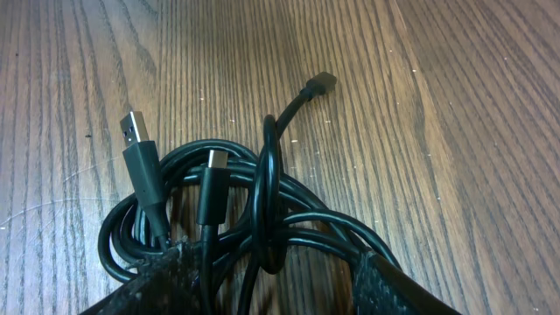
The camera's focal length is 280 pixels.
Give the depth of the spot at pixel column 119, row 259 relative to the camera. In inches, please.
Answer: About 5.6 in.
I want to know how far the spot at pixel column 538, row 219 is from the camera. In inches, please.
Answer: It's roughly 5.6 in from the lens.
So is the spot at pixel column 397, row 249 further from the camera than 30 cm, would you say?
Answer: No.
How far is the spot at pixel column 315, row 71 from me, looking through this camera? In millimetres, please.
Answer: 176 mm from the camera.
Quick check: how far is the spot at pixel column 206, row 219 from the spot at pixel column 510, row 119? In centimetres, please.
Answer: 17.5 cm
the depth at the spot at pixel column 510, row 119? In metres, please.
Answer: The depth is 0.162 m.
